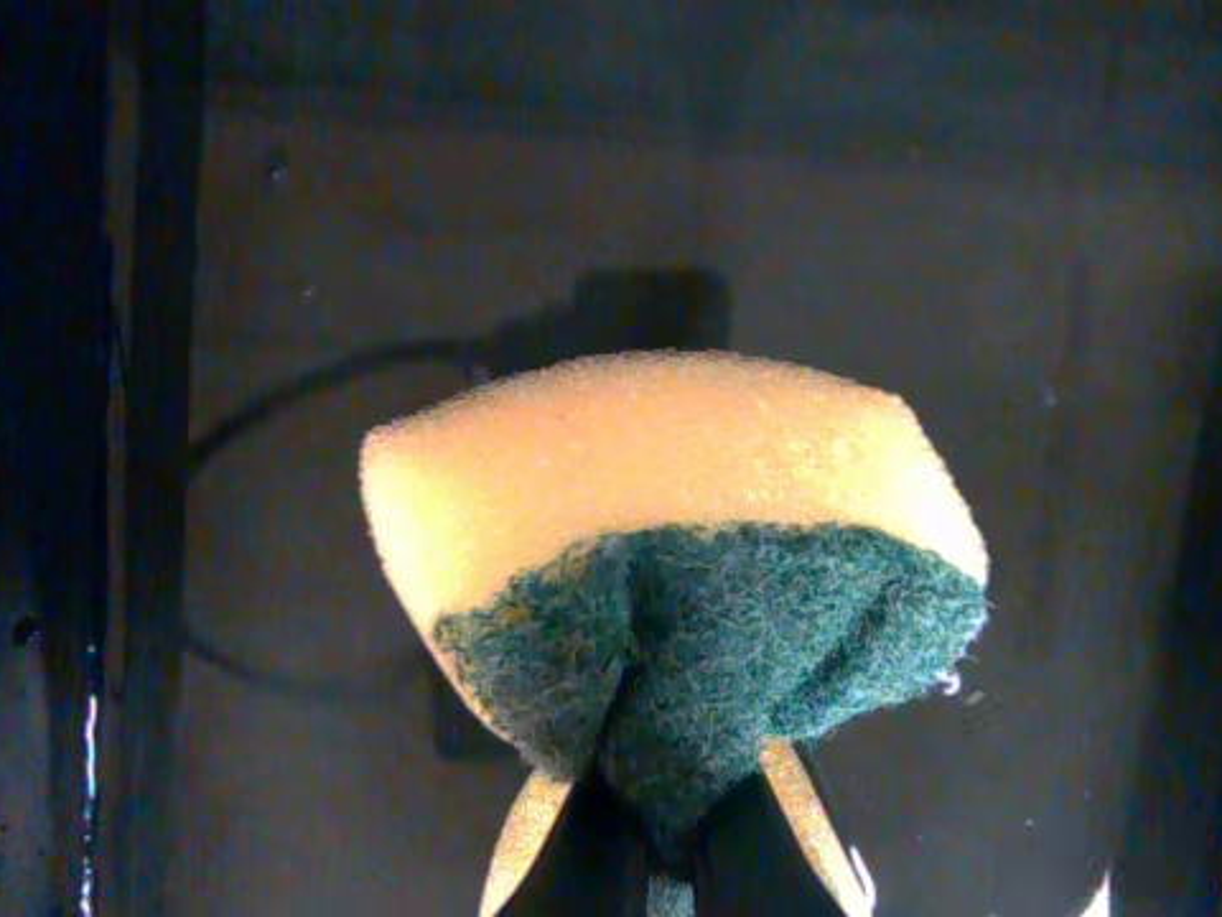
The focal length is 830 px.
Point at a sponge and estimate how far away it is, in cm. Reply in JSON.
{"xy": [686, 556], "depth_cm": 7.1}
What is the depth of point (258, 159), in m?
0.114
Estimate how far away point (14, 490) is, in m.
0.099
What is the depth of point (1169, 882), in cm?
13.5
